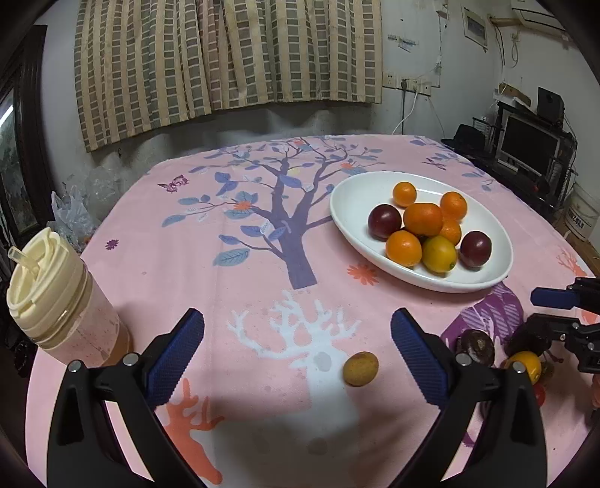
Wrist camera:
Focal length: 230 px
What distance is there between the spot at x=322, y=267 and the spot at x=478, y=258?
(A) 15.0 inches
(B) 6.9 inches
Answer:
B
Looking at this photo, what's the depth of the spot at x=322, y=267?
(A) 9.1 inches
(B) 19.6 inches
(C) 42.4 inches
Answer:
A
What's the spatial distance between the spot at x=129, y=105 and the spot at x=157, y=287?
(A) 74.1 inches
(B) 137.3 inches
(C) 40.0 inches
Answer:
C
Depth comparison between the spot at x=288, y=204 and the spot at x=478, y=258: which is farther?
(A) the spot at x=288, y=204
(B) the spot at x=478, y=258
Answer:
A
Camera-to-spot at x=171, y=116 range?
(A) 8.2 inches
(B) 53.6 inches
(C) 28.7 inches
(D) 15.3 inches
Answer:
C
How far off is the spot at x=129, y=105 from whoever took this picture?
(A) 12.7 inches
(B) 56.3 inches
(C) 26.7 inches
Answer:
C
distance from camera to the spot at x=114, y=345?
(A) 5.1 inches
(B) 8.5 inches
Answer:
A
